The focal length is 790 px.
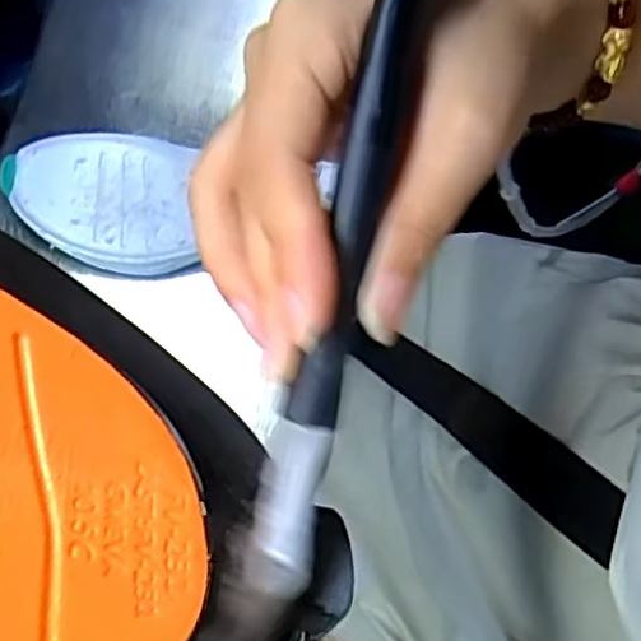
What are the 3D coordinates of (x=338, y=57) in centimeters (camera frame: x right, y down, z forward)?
(0.4, -5.9, 17.4)

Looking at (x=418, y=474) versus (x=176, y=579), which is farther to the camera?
(x=418, y=474)

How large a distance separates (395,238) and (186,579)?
0.093 metres

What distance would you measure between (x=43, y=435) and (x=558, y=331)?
0.942ft

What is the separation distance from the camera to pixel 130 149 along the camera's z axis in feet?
1.690

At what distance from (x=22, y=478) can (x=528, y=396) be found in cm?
28.5

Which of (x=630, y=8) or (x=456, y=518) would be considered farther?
(x=456, y=518)

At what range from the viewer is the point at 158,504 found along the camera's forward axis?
196 mm

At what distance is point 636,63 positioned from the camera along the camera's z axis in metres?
0.254

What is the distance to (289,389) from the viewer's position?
0.187 meters

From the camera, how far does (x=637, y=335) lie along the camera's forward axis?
1.251ft

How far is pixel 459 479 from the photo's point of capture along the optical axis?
430mm

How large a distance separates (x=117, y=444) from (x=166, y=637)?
0.156ft

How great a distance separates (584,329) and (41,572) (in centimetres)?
30.0

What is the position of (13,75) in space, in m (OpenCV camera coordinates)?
(-0.228, -0.182, 0.584)

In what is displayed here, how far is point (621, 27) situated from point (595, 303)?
0.184 m

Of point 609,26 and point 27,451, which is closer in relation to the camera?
point 27,451

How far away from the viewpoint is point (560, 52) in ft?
0.814

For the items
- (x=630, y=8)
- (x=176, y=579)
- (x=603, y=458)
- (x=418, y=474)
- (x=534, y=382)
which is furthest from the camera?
(x=418, y=474)

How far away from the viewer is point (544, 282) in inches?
17.50

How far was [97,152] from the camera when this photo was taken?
1.685 feet

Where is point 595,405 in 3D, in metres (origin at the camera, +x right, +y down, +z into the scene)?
(0.131, 0.040, 0.375)

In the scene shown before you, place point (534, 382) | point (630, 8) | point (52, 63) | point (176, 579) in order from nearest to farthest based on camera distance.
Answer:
point (176, 579), point (630, 8), point (534, 382), point (52, 63)
